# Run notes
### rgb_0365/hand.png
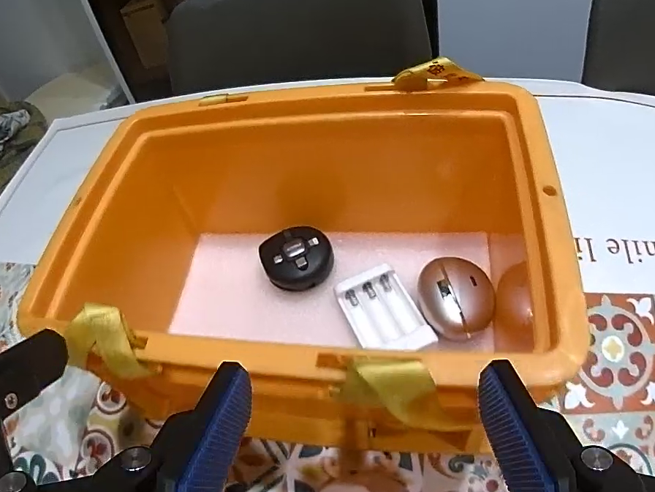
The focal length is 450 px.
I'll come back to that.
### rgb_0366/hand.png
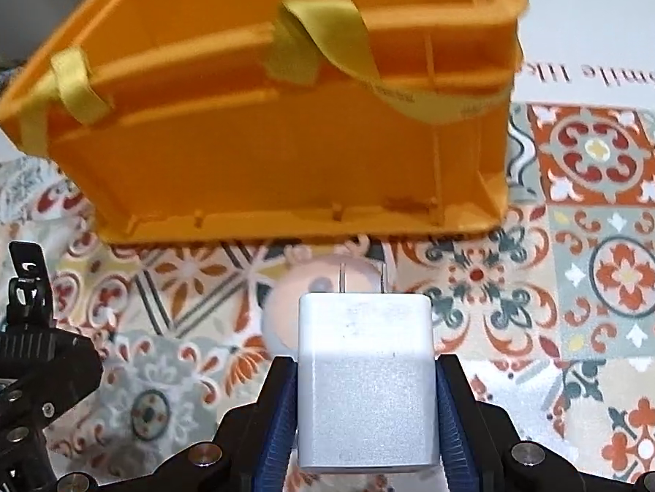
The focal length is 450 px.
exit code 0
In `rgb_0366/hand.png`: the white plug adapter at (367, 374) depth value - 11.1 cm.
